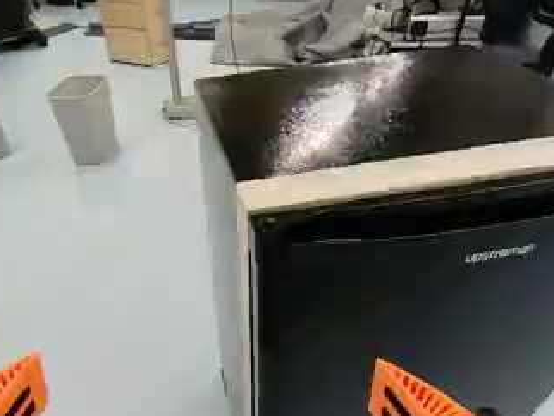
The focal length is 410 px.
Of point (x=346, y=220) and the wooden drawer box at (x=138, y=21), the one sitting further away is the wooden drawer box at (x=138, y=21).
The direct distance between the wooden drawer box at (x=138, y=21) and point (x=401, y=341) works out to 352.9 cm.
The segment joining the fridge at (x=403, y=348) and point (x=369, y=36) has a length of 249.4 cm.
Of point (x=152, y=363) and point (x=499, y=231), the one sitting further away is point (x=152, y=363).
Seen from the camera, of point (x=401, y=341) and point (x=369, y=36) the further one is point (x=369, y=36).
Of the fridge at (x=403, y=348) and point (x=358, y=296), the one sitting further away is the fridge at (x=403, y=348).
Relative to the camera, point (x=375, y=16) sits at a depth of 257.8 cm.
